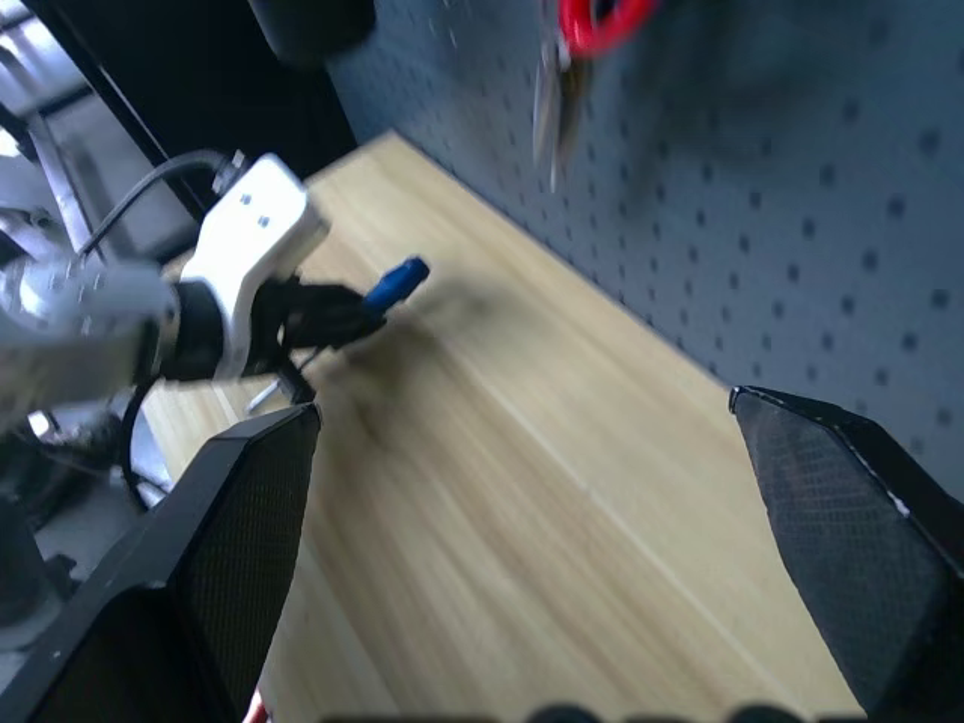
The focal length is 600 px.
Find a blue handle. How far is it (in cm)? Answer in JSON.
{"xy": [402, 279], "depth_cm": 37.6}
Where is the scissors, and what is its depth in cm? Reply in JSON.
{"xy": [580, 30], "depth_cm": 19.5}
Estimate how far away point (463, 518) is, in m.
0.317
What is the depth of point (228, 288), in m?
0.297
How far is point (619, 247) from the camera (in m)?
0.336
